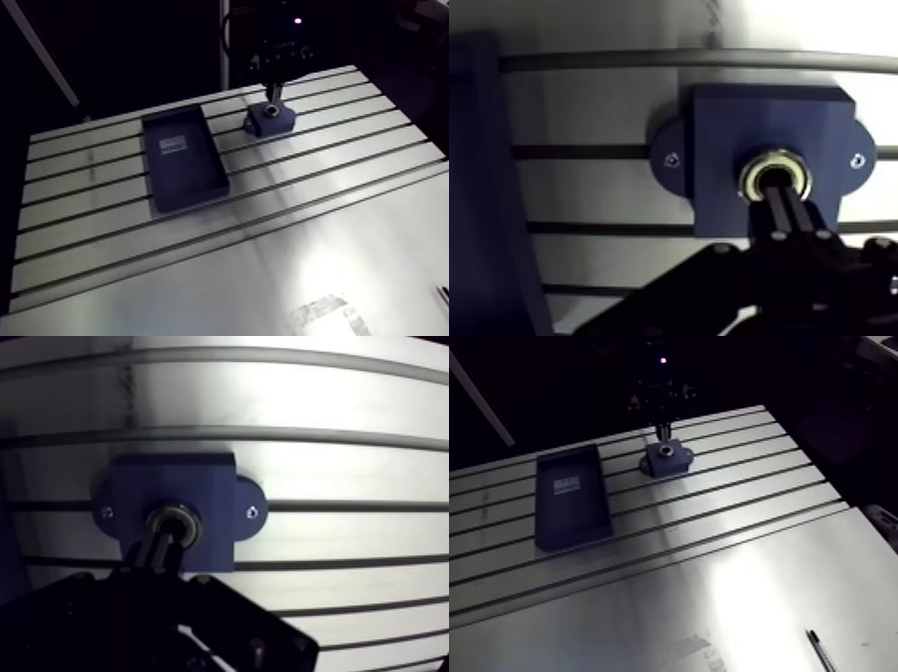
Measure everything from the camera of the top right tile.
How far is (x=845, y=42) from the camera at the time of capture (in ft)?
0.655

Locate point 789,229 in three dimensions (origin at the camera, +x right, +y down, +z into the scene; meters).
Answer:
(0.038, 0.021, 0.142)

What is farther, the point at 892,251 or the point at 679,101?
the point at 679,101

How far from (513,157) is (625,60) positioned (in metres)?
0.083

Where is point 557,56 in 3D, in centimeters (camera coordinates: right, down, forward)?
(-5.9, -5.6, 21.6)

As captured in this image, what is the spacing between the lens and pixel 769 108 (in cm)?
19.4

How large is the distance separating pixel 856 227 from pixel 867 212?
0.012 metres

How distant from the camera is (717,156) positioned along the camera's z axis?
0.204 meters

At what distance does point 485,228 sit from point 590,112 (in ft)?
0.334

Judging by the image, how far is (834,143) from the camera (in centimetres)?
19.8

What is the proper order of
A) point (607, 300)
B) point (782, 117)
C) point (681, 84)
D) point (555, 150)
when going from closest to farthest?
point (782, 117) → point (681, 84) → point (555, 150) → point (607, 300)

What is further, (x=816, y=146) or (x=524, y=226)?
(x=524, y=226)

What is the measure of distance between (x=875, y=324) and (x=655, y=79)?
15.9cm

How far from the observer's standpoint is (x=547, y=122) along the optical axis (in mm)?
228

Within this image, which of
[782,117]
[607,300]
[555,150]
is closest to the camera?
[782,117]

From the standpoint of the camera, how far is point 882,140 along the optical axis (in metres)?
0.223

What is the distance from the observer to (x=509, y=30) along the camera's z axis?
0.674ft

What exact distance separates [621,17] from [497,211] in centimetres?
13.3

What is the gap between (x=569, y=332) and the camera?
0.987ft

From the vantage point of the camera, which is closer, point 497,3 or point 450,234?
point 497,3

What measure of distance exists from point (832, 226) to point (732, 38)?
10.8cm

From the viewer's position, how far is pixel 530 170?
242 millimetres

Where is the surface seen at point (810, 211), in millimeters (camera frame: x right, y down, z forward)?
(50, 16, 158)
